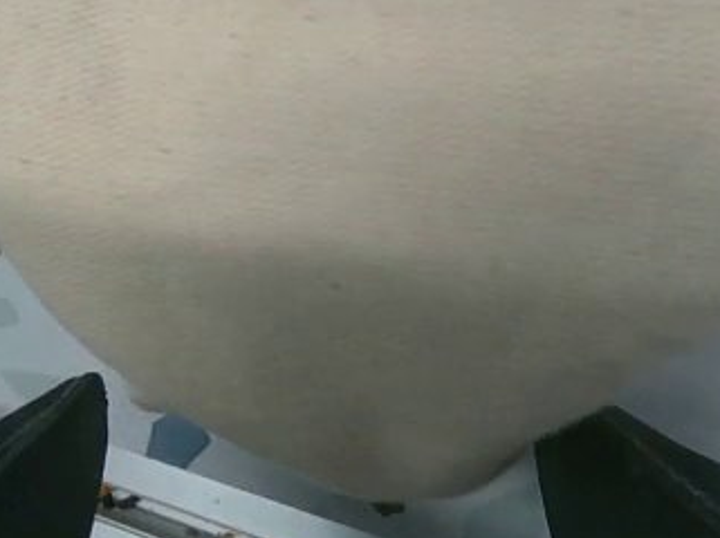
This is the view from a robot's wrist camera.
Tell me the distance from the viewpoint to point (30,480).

Looks like 4.3 inches.

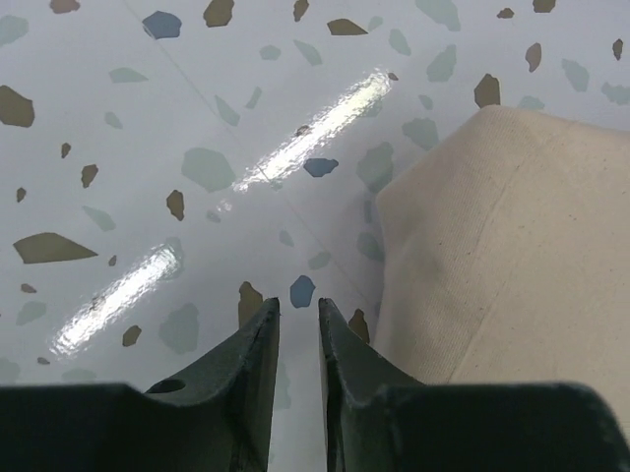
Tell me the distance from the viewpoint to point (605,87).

Looks like 7.8 inches.

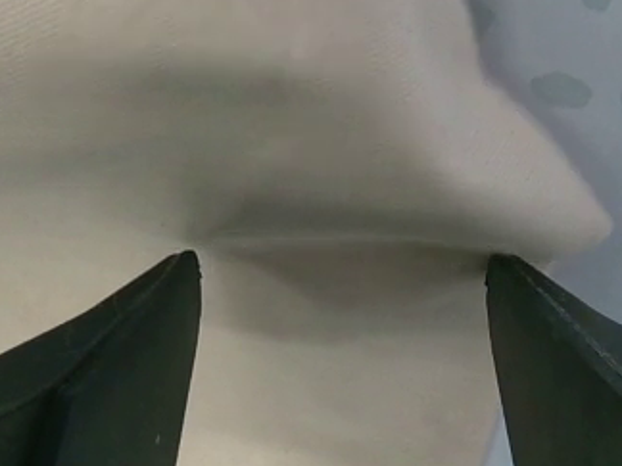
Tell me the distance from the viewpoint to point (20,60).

Looks like 4.9 inches.

